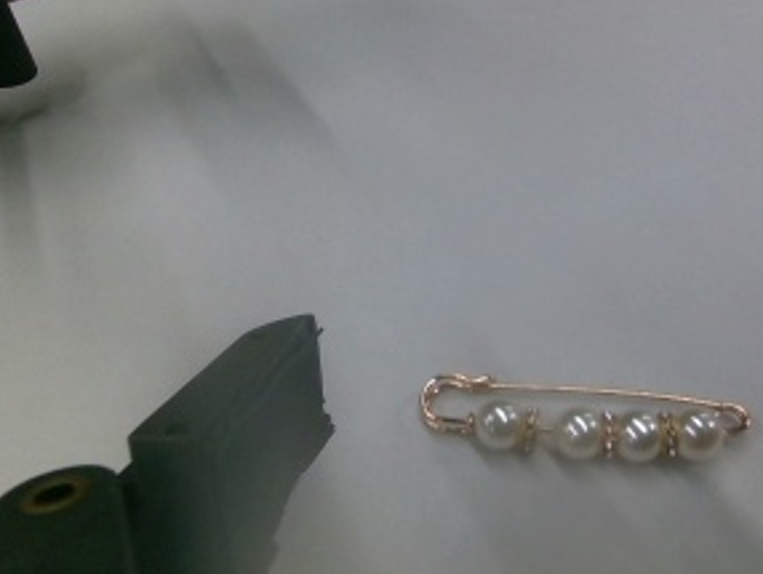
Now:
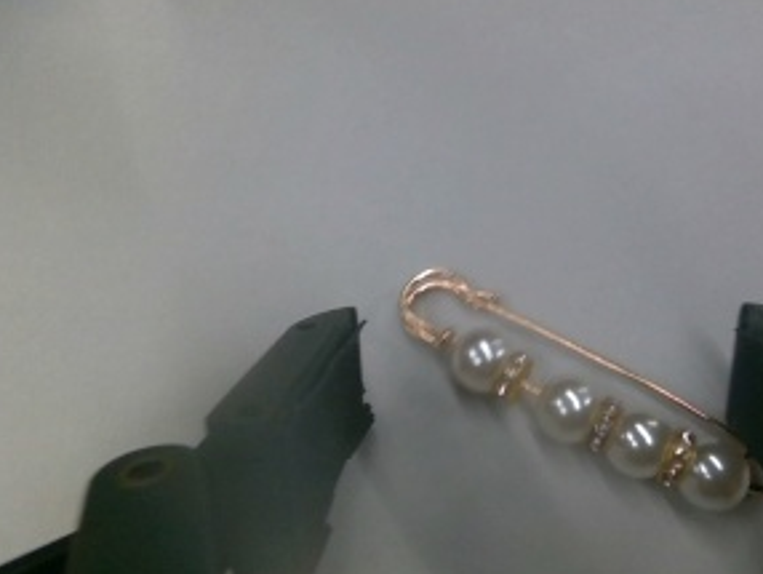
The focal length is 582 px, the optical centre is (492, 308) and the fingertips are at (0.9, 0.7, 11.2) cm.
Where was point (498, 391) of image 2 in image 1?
[525, 448]
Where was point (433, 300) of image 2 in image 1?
[447, 397]
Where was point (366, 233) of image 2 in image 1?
[385, 350]
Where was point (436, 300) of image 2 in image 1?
[449, 396]
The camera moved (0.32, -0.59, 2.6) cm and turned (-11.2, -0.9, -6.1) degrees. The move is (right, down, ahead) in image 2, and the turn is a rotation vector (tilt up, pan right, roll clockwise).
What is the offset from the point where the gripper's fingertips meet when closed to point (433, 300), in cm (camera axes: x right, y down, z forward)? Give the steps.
Same point in image 1: (447, 397)
Lens distortion: small
Corrected for the turn = (447, 397) rotated by (11.2, 0.9, 6.1) degrees = (454, 278)
Parallax in y = 278 - 300 = -22 px
Pixels from centre = 278 - 308 = -30 px
Depth = (focal length · move down - pixels from centre · move ahead) / parallax = (582 · (-0.59) - (-30) · 2.6) / (-22) = (-343.38 - (-78)) / (-22) = -265.38 / (-22) = 12.1 cm
Right of the camera = (x - centre x) · depth / focal length = (433 - 492) · 12.1 / 582 = -1.2 cm
Down from the camera = (y - centre y) · depth / focal length = (300 - 308) · 12.1 / 582 = -0.2 cm
Offset = (right, down, depth) - fingertips = (-1.2, -0.2, 12.1) - (0.9, 0.7, 11.2) = (-2.1, -0.9, 0.9) cm
Would closing now pinch that exact spot? maybe
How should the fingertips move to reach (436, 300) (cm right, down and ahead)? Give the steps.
Same point in image 1: (449, 396)
Lens distortion: small
Corrected for the turn = (449, 396) rotated by (11.2, 0.9, 6.1) degrees = (456, 277)
Parallax in y = 277 - 300 = -23 px
Pixels from centre = 277 - 308 = -31 px
Depth = (focal length · move down - pixels from centre · move ahead) / parallax = (582 · (-0.59) - (-31) · 2.6) / (-23) = (-343.38 - (-80.6)) / (-23) = -262.78 / (-23) = 11.4 cm
Right of the camera = (x - centre x) · depth / focal length = (436 - 492) · 11.4 / 582 = -1.1 cm
Down from the camera = (y - centre y) · depth / focal length = (300 - 308) · 11.4 / 582 = -0.2 cm
Offset = (right, down, depth) - fingertips = (-1.1, -0.2, 11.4) - (0.9, 0.7, 11.2) = (-2.0, -0.9, 0.2) cm
Would closing now pinch that exact spot? yes
